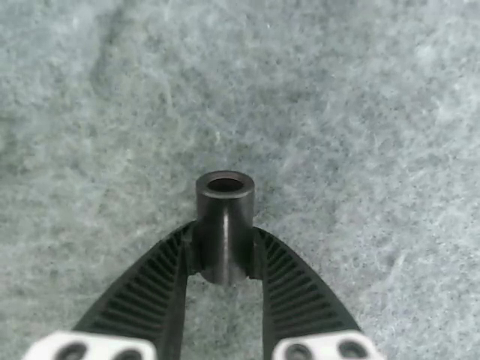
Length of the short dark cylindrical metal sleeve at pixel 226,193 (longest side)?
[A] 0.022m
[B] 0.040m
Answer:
B
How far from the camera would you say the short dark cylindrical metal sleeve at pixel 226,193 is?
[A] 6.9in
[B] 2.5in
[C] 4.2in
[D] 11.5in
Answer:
C
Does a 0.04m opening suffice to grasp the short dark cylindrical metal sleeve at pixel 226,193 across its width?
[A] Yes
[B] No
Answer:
A
